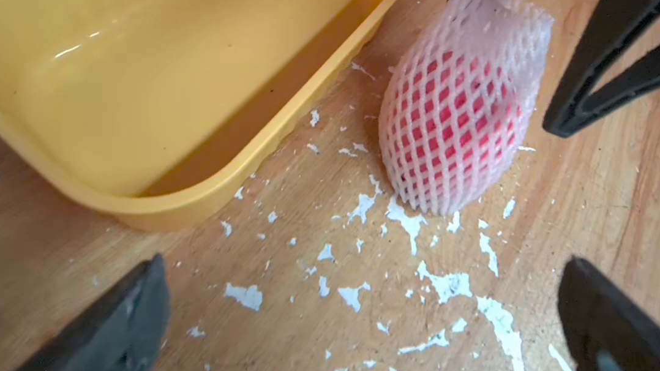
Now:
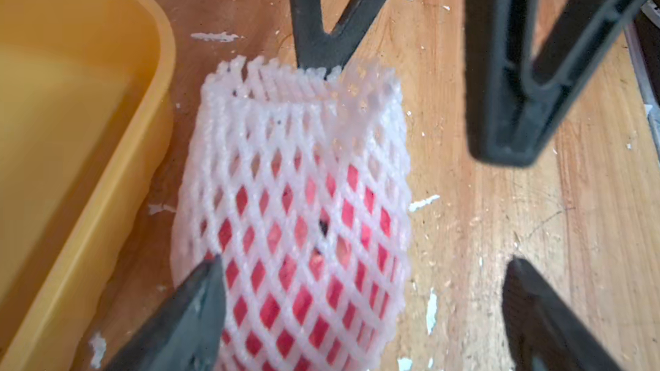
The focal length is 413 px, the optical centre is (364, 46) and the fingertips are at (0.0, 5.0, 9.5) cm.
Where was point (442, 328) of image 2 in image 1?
[513, 221]
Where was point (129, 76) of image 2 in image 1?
out of view
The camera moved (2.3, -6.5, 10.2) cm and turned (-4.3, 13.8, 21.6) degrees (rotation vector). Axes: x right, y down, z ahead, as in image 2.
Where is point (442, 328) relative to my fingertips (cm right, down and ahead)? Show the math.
In image 1: (513, 221)
Lens distortion: small
Corrected for the turn = (513, 221) rotated by (4.3, -13.8, -21.6) degrees = (450, 133)
Parallax in y = 133 - 328 = -195 px
Pixels from centre = 133 - 46 = 87 px
Depth = (focal length * move down - pixels from centre * move ahead) / parallax = (413 * (-6.5) - 87 * 10.2) / (-195) = (-2684.5 - 887.4) / (-195) = -3571.9 / (-195) = 18.3 cm
Right of the camera: about 3.5 cm
Down from the camera: about 11.8 cm
Offset = (right, down, depth) - fingertips = (3.5, 11.8, 18.3) - (0.0, 5.0, 9.5) = (3.5, 6.8, 8.8) cm
Between the fingers? no
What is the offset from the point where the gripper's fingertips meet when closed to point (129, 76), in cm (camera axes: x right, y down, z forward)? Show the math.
In image 1: out of view, so can't triangulate
Estimated depth: about 22.3 cm
Right of the camera = (x - centre x) * depth / focal length = (129 - 364) * 22.3 / 413 = -12.7 cm
Down from the camera = (y - centre y) * depth / focal length = (76 - 46) * 22.3 / 413 = 1.6 cm
Offset = (right, down, depth) - fingertips = (-12.7, 1.6, 22.3) - (0.0, 5.0, 9.5) = (-12.7, -3.4, 12.8) cm
Between the fingers? no
